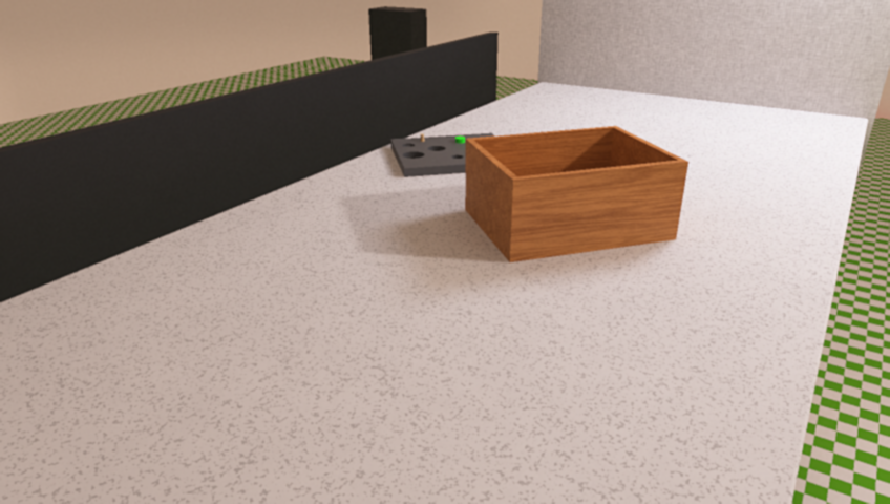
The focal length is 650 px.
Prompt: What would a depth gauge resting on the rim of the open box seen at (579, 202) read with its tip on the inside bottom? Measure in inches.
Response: 3.3 in

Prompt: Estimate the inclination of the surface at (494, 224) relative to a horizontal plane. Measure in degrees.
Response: 90 deg

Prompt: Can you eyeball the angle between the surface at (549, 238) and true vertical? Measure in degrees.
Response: 0 deg

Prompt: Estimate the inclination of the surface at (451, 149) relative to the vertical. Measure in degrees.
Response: 90 deg

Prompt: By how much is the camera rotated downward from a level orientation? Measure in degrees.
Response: 26 deg

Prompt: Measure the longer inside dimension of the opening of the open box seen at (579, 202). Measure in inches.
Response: 7.3 in

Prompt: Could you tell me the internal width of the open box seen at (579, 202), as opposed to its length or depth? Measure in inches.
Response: 5.5 in

